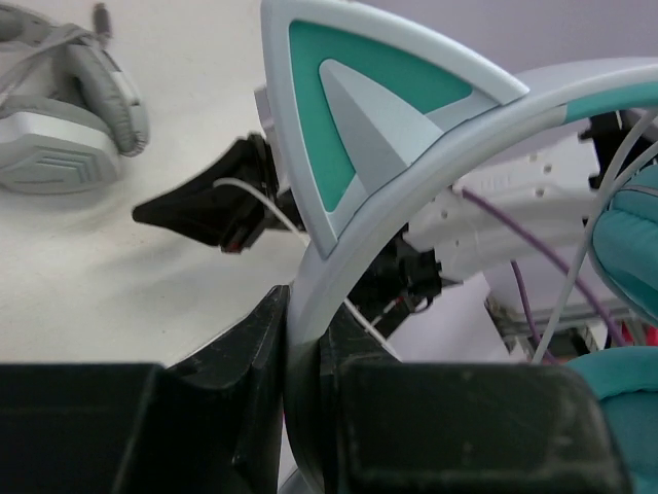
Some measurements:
Could you estimate how far the point at (124, 27) is from the camera, in m? Roughly is fine. 0.50 m
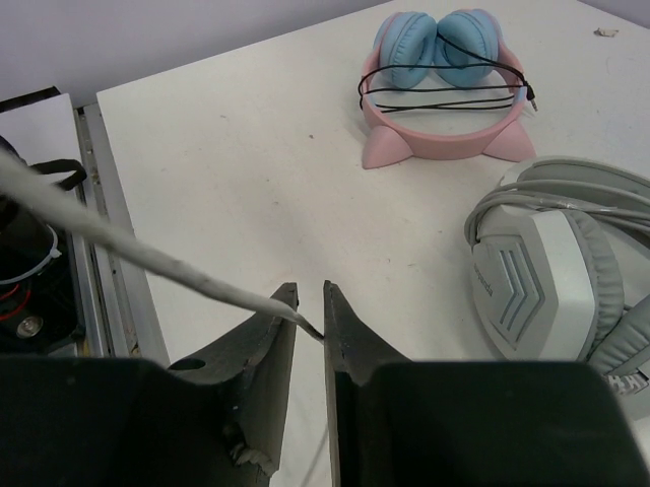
Could you estimate how far the point at (142, 126) is from the camera, in m? Roughly is fine. 0.48 m
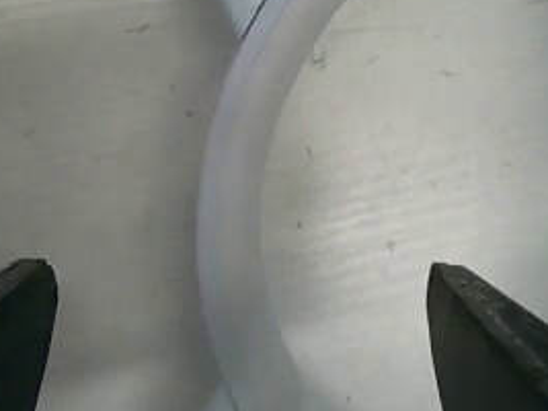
Could you estimate how far the point at (220, 122) is from the camera, in m? Roughly is fine. 0.16 m
